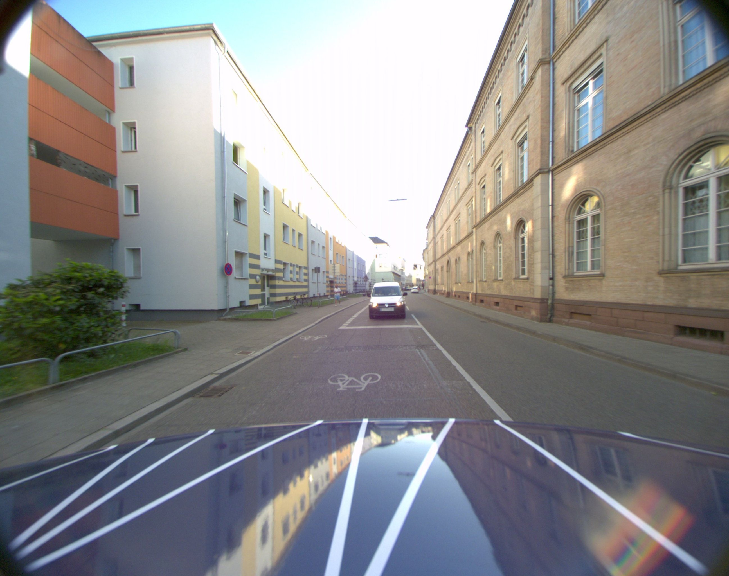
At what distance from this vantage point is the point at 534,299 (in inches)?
421

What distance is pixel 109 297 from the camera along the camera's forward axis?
5.28 meters

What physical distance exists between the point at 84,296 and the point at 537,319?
1349cm

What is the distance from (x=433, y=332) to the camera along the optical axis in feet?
30.2

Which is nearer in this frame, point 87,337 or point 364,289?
point 87,337

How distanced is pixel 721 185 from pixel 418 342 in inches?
297

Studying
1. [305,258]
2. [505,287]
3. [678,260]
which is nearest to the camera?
[678,260]

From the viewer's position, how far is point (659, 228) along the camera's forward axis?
6.35 m

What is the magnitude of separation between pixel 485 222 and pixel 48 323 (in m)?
18.9

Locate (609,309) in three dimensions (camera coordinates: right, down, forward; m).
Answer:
(7.20, 0.55, 7.56)

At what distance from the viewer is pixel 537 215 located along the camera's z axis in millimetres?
10185

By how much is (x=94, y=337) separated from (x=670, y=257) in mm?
12648

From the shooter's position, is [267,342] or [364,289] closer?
[267,342]

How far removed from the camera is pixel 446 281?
3420 cm

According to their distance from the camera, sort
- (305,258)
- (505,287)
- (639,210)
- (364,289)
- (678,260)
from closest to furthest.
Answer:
1. (678,260)
2. (639,210)
3. (505,287)
4. (305,258)
5. (364,289)

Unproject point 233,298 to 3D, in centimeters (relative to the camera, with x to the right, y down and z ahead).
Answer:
(-629, 35, 1216)

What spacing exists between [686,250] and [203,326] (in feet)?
49.4

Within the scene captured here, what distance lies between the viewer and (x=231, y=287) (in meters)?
12.0

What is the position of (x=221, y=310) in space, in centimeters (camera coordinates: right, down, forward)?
(-634, 85, 1120)

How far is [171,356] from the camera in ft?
19.7

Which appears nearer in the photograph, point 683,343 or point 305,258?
point 683,343

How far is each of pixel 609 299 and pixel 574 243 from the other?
240cm

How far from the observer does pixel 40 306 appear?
4259 mm
